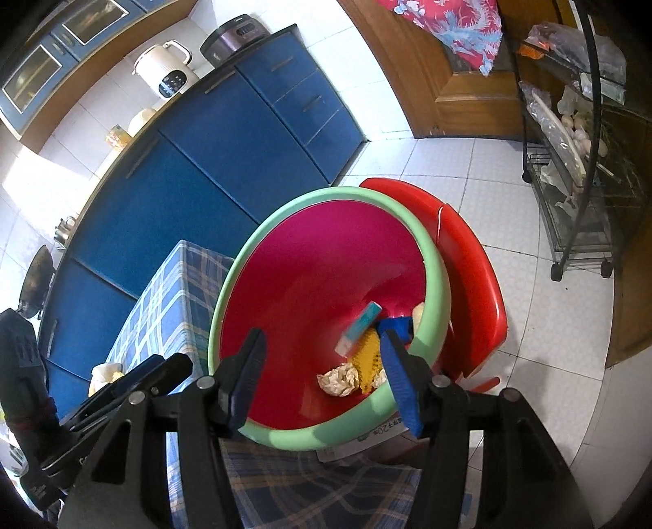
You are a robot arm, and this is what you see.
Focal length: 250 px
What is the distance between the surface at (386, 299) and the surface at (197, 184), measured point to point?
Straight line: 27.1 inches.
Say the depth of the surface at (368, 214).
About 9.7 inches.
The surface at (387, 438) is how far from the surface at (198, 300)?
That's roughly 13.6 inches.
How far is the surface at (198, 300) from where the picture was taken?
It's roughly 12.6 inches from the lens.
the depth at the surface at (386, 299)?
About 15.2 inches from the camera.
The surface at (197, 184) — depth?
It's roughly 28.0 inches from the lens.
